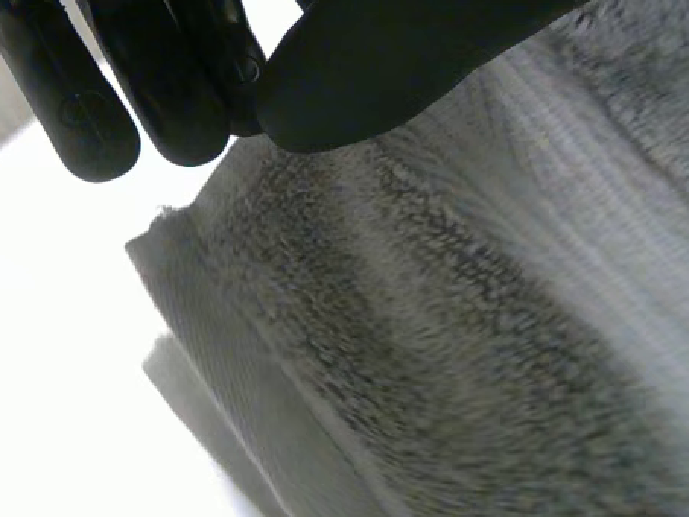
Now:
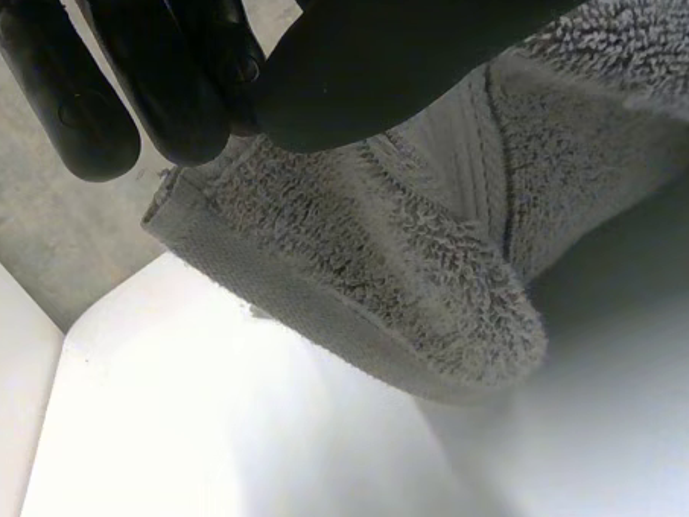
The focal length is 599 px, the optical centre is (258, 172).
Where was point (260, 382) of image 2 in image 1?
[37, 324]
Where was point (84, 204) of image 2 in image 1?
out of view
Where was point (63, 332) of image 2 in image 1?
out of view
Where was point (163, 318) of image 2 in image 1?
out of view
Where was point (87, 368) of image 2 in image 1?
out of view
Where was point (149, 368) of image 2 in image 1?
out of view
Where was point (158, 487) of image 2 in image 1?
out of view
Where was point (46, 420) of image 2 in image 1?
out of view
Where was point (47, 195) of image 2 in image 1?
out of view
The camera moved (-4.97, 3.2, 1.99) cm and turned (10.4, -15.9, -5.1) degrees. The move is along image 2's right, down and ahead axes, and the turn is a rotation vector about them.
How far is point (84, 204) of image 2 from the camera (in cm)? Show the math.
In image 1: out of view, so can't triangulate
Estimated depth: about 65.2 cm
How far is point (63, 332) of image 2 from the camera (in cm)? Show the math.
In image 1: out of view, so can't triangulate
Estimated depth: about 67.0 cm
